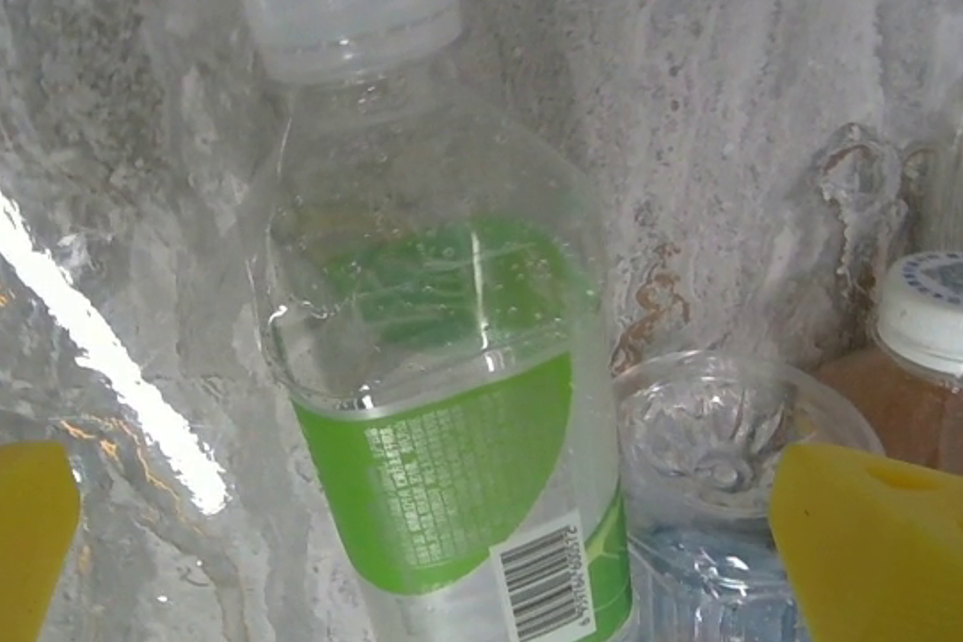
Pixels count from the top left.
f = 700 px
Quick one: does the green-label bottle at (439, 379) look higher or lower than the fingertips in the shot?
higher
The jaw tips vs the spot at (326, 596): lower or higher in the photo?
higher
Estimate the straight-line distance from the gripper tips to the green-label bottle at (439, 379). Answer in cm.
1.6cm
